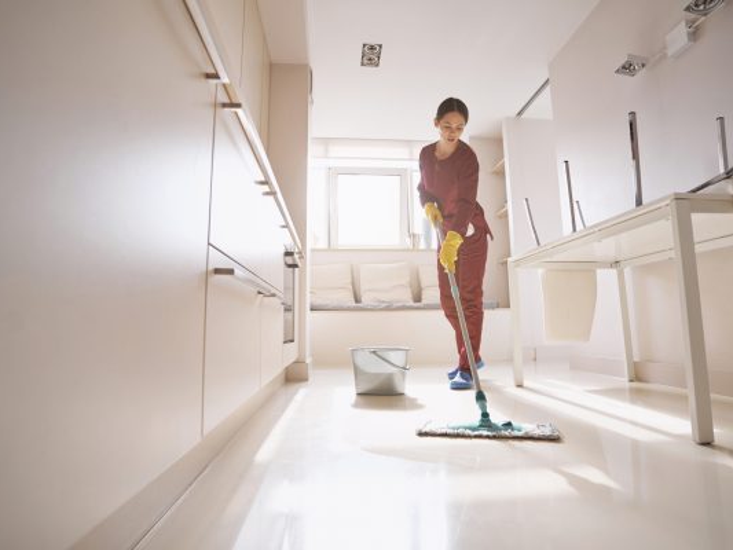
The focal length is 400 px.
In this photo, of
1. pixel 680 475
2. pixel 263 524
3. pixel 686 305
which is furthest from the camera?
pixel 686 305

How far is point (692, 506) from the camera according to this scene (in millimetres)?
642

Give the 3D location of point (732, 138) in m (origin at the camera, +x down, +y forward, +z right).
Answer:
(-0.57, 1.64, 1.53)

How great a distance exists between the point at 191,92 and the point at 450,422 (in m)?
1.08

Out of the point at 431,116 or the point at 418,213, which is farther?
the point at 418,213

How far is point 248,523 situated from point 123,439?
31cm

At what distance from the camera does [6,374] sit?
0.84 feet

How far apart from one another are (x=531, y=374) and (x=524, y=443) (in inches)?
64.9

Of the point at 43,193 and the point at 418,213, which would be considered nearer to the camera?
the point at 43,193

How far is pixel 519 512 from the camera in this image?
63 centimetres

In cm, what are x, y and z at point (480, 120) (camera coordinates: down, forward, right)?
(-162, 419, 120)

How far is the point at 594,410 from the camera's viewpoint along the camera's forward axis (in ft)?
4.63

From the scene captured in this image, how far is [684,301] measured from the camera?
41.1 inches

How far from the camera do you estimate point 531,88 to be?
361 centimetres

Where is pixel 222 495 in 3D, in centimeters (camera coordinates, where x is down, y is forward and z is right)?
(40, 73, -26)

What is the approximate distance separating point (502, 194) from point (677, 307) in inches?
111

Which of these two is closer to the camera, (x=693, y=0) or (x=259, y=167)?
(x=259, y=167)

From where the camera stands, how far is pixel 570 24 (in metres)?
2.79

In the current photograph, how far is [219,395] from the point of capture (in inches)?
29.9

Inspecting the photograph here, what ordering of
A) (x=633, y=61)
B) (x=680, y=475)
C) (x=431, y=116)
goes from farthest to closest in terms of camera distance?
(x=431, y=116)
(x=633, y=61)
(x=680, y=475)

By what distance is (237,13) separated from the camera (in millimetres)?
1653

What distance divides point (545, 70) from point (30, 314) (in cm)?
392

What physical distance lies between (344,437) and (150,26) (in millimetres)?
986
